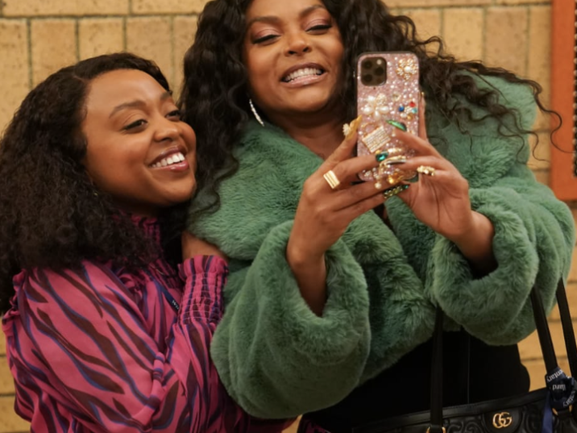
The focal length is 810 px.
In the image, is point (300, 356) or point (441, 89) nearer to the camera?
point (300, 356)

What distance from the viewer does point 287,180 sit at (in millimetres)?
1350

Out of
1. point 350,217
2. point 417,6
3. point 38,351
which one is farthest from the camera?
point 417,6

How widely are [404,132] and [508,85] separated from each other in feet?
1.53

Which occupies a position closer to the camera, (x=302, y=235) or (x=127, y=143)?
(x=302, y=235)

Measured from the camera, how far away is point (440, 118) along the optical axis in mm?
1348

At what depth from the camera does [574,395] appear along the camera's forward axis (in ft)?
3.87

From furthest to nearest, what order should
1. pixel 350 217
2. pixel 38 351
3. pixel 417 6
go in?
1. pixel 417 6
2. pixel 38 351
3. pixel 350 217

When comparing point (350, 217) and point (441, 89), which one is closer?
point (350, 217)

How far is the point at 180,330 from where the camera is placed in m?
1.27

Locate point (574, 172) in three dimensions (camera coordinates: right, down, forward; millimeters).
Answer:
(825, -127, 2310)

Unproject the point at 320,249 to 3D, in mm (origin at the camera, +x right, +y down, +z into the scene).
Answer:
(43, 44, 1092)

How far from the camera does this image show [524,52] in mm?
2287

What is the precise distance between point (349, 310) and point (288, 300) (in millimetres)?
88

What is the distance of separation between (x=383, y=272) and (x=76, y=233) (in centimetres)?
47

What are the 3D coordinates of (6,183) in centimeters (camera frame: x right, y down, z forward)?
(-45, -5, 133)

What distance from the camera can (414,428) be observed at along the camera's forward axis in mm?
1195

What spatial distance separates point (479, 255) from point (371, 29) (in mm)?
489

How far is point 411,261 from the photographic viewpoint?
130cm

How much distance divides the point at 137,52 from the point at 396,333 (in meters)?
1.29

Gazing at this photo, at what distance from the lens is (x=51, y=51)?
2185 millimetres

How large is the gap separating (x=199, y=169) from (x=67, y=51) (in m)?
0.96

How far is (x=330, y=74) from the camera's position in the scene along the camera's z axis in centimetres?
139
